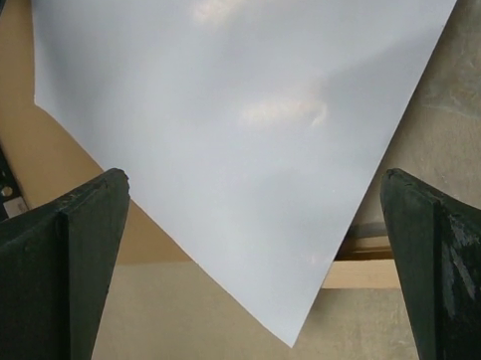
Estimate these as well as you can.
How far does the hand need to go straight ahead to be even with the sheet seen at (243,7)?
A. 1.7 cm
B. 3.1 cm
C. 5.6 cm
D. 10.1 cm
D
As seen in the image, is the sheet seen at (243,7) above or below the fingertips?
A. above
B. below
A
